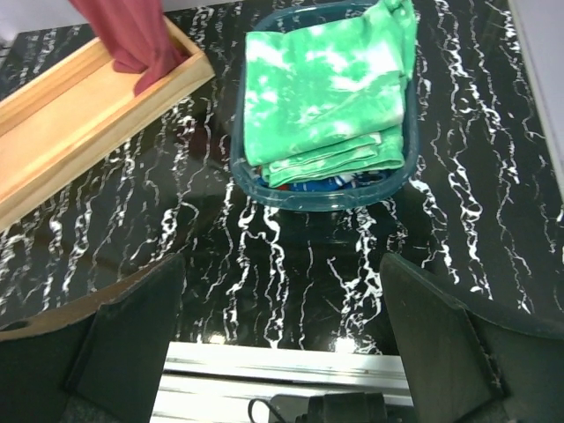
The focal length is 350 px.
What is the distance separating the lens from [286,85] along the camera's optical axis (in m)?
0.49

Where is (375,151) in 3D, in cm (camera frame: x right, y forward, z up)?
(10.9, 41.6, 7.7)

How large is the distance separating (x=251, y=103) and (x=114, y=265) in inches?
13.04

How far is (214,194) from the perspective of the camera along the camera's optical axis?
1.836 ft

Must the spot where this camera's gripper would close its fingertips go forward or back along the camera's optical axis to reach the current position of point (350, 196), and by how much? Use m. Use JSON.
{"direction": "forward", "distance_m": 0.273}

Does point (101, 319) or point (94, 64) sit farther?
point (94, 64)

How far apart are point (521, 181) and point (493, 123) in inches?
4.02

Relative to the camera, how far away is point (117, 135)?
62.4 centimetres

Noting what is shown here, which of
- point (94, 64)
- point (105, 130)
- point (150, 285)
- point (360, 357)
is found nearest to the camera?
point (150, 285)

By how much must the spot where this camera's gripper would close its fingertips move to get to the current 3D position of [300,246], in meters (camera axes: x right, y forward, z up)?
(0.023, 0.347, -0.025)

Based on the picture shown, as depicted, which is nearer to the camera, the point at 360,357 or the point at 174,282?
the point at 174,282

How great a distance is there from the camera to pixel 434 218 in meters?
0.47

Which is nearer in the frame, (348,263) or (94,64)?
(348,263)

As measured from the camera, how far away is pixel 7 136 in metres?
0.71

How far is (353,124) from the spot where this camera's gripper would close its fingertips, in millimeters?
298

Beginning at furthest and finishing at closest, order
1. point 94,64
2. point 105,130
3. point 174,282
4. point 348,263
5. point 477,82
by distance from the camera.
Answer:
point 94,64
point 105,130
point 477,82
point 348,263
point 174,282

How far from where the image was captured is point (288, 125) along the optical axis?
0.44m

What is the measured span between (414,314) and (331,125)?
1.093 ft

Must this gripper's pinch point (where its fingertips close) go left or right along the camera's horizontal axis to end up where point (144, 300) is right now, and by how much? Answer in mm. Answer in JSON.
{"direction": "left", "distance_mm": 42}

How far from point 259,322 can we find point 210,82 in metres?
0.46

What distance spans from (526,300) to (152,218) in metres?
0.54

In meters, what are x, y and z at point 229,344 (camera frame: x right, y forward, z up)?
(-0.075, 0.461, -0.173)

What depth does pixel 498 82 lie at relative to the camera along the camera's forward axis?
0.54 m

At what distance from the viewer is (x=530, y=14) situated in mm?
567

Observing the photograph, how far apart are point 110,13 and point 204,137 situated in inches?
9.66

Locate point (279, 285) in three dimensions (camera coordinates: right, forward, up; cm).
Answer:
(-0.8, 48.0, -9.8)

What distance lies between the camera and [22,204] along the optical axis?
1.972ft
